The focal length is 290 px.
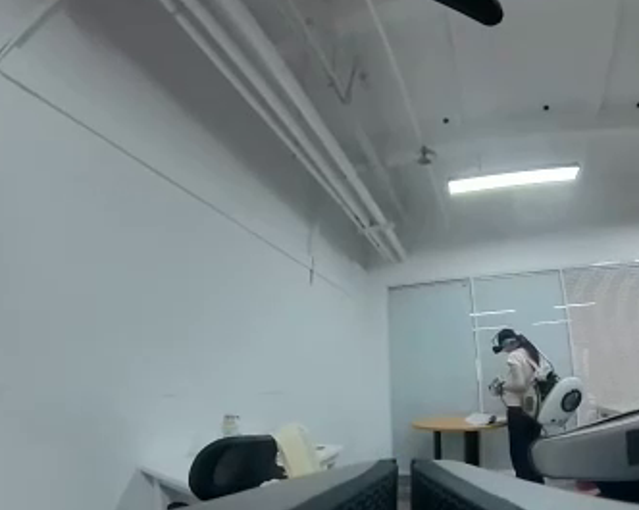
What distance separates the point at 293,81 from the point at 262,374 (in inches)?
72.80

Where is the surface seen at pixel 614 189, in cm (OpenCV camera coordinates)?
(377.4, -113.7, 264.6)

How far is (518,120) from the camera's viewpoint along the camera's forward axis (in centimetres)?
260.4

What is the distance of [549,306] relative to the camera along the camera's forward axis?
2623mm

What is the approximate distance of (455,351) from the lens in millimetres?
2993

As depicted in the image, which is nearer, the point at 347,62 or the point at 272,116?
the point at 272,116

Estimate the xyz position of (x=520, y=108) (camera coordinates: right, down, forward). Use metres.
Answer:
(1.961, -1.660, 2.503)

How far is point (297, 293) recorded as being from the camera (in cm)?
247.2

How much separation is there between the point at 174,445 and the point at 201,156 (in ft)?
5.35

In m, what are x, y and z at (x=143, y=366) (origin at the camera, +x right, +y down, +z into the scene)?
(-0.847, 0.473, 1.261)

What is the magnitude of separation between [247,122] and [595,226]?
4.01 m

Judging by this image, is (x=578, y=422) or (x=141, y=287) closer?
(x=141, y=287)

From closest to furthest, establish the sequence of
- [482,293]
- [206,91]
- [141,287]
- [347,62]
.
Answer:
[141,287] < [206,91] < [347,62] < [482,293]

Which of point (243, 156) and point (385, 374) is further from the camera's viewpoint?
point (385, 374)

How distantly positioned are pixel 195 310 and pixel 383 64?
8.423ft

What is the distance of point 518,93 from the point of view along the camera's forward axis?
236.5cm

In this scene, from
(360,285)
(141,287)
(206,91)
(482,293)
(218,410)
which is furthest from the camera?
(360,285)

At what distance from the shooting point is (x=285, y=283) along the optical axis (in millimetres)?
2375

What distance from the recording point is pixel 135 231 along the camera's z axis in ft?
4.58

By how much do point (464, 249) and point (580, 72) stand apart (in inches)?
94.07

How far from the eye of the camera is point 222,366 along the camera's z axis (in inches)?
64.91

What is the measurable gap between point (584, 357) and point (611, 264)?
4.071ft

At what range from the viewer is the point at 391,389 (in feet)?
10.45
